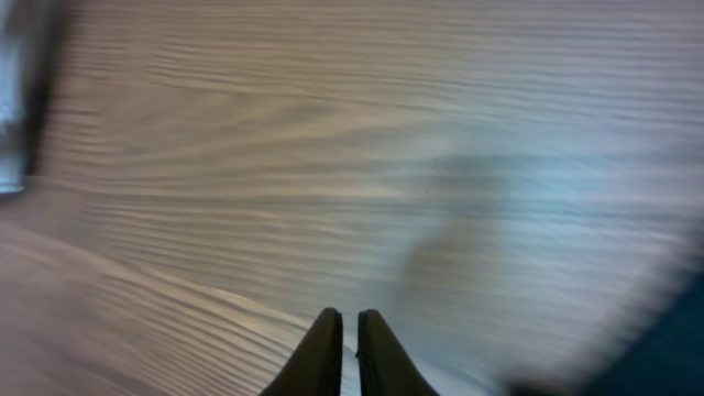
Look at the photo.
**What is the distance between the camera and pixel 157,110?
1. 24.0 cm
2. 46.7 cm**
1. 24.0 cm

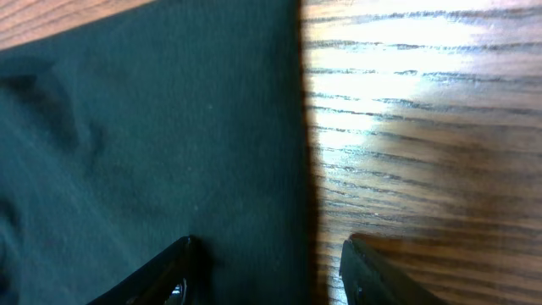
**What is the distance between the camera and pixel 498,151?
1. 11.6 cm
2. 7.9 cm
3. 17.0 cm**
2. 7.9 cm

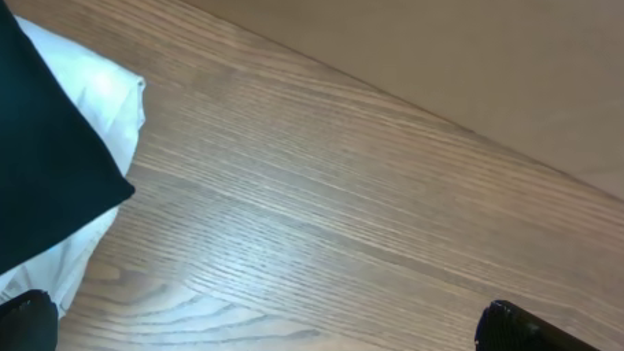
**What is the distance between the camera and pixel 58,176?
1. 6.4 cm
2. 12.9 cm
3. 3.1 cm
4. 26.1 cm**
4. 26.1 cm

